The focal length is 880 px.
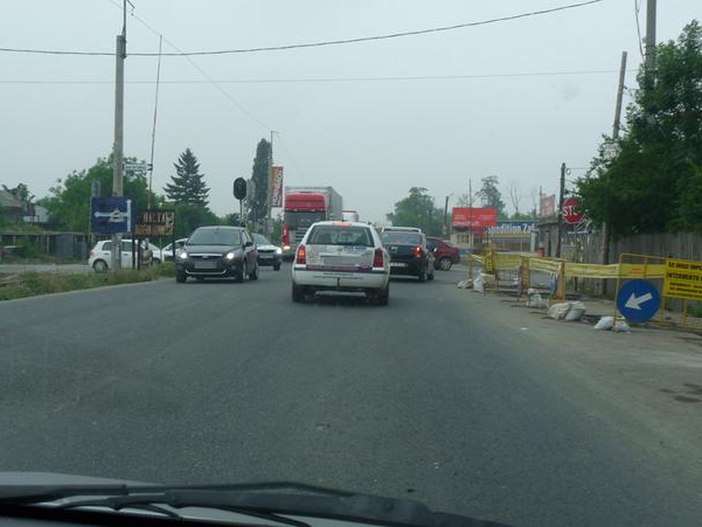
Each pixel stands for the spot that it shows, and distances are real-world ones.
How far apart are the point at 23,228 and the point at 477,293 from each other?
57671 mm

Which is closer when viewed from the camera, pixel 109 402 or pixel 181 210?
pixel 109 402

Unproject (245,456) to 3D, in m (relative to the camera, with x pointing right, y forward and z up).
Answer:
(-0.71, 5.95, -1.30)

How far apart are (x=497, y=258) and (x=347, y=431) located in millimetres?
18951

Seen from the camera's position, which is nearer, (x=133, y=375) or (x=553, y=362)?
(x=133, y=375)

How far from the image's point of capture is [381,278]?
17.3m

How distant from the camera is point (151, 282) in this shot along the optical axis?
82.2 feet

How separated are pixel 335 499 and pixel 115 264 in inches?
996

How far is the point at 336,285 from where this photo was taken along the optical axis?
679 inches

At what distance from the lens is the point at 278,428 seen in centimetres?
677

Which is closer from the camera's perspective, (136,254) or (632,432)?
(632,432)

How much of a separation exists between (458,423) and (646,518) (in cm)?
233

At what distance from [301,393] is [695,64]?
642 inches

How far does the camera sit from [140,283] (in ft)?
80.2

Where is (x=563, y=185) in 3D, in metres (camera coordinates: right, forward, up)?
(9.83, 40.90, 3.62)

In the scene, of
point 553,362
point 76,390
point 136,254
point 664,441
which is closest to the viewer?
point 664,441

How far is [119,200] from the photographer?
27.3 meters

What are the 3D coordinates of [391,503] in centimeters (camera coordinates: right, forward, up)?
(16, 339, -92)

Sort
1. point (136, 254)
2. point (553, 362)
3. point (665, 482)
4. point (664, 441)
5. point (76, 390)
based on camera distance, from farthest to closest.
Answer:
point (136, 254) > point (553, 362) > point (76, 390) > point (664, 441) > point (665, 482)

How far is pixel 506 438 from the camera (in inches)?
261

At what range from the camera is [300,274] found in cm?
1730

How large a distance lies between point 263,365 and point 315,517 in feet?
21.4

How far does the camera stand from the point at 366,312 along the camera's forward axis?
16.2 metres
